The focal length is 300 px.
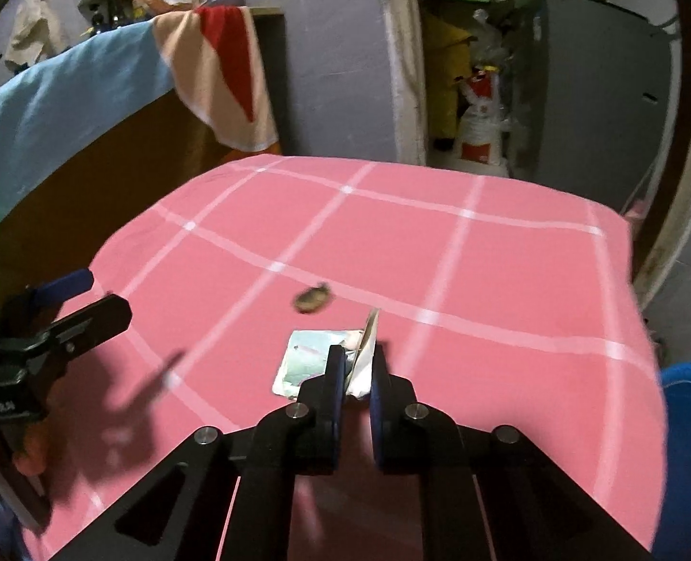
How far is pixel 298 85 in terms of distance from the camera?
52.3 centimetres

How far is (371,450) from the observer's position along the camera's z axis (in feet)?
0.344

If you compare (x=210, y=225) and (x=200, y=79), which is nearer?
(x=210, y=225)

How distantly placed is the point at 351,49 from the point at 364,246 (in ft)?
1.572

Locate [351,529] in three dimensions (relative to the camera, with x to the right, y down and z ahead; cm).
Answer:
(0.2, 9.3, 8.1)

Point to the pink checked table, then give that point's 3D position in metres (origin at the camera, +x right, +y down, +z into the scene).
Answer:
(450,269), at (0.065, -0.007, 0.174)

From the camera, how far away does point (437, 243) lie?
0.192 metres

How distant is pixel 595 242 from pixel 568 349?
0.096 metres

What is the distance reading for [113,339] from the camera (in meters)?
0.163

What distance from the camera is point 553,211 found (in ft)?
0.609

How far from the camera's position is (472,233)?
193 millimetres

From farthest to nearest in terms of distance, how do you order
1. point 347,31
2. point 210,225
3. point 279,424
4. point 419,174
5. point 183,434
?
1. point 347,31
2. point 419,174
3. point 210,225
4. point 183,434
5. point 279,424

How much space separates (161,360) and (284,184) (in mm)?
191

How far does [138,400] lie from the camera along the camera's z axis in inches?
5.02

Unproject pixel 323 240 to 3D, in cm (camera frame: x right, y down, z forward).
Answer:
(-1.6, -2.9, 21.3)

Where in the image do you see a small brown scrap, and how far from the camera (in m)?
[311,297], 0.169 m

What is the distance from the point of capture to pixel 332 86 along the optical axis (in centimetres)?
50.8

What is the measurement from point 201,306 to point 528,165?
1.091 m

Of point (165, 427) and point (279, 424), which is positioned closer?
point (279, 424)
